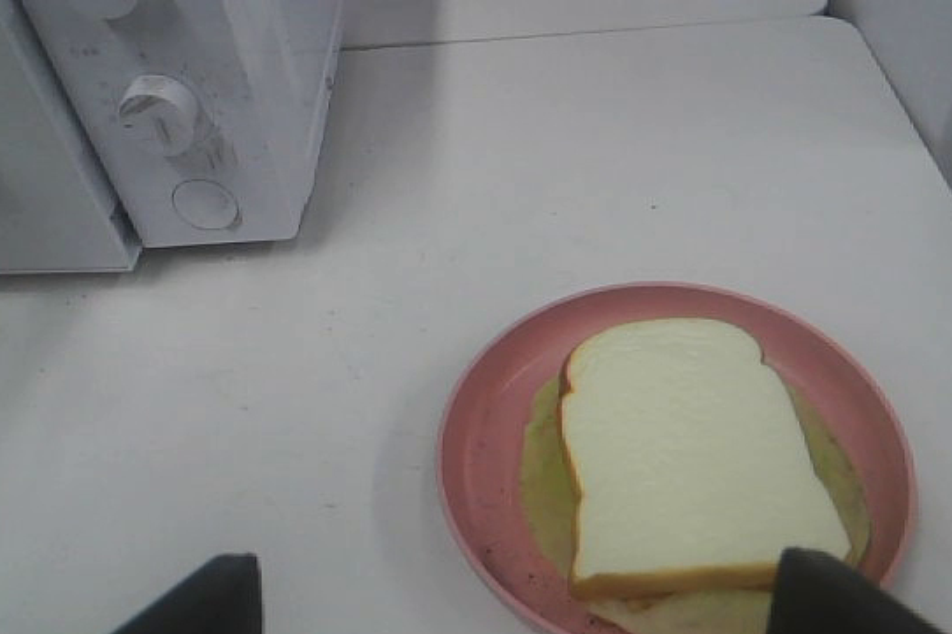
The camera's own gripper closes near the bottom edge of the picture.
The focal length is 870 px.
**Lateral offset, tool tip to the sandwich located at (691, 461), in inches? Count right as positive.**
+3.1

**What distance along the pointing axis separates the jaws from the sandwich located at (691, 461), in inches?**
9.1

